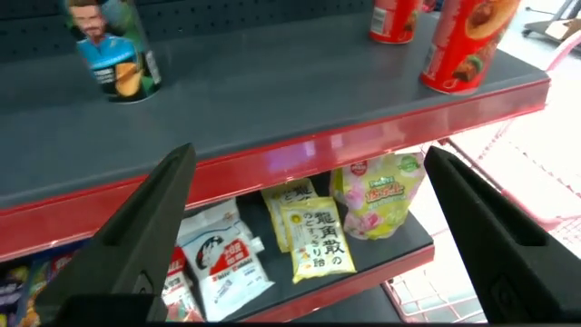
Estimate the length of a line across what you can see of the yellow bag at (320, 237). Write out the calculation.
Physical size: about 12.4 cm
Edges: (289, 243), (343, 233)
Size in the image = sqrt((343 - 289)^2 + (243 - 233)^2) = 55 px
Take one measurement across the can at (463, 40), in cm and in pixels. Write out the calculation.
Physical size: about 6.4 cm
Edges: (435, 31), (495, 51)
Size in the image = sqrt((495 - 435)^2 + (51 - 31)^2) = 63 px
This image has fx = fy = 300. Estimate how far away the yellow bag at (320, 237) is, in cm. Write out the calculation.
Depth = focal length * physical size / size in the image = 300 * 12.4 / 55 = 67.6 cm
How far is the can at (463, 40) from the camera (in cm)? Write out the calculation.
Depth = focal length * physical size / size in the image = 300 * 6.4 / 63 = 30.5 cm
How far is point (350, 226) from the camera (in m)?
0.670
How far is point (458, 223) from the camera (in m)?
0.105
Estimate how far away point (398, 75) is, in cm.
36.2
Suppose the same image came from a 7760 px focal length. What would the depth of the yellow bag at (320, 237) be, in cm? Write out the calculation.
Depth = focal length * physical size / size in the image = 7760 * 12.4 / 55 = 1749.5 cm
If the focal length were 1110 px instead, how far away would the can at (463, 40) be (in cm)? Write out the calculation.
Depth = focal length * physical size / size in the image = 1110 * 6.4 / 63 = 112.8 cm
